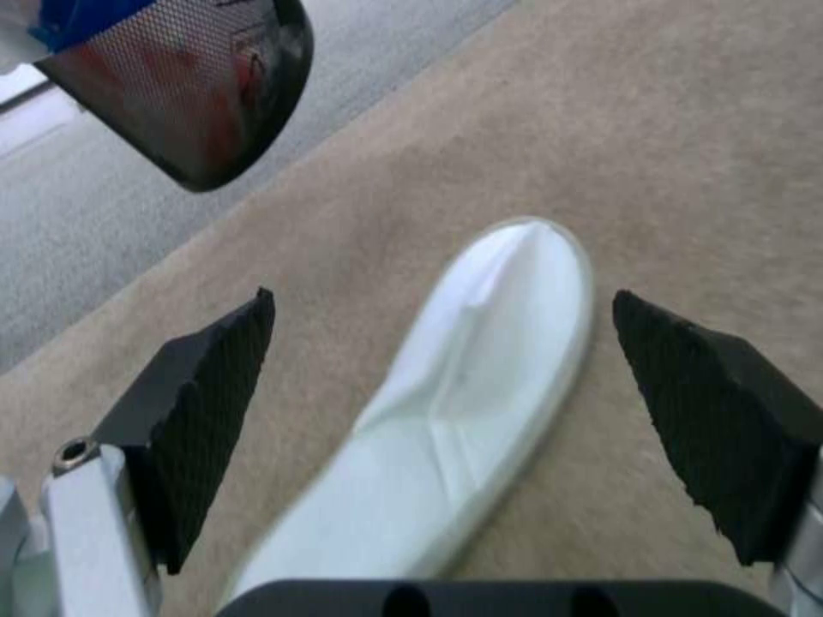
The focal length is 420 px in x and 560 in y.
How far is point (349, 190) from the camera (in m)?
0.490
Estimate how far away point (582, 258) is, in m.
0.258
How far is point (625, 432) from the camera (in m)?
0.208
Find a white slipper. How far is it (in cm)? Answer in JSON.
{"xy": [476, 386], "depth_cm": 22.1}
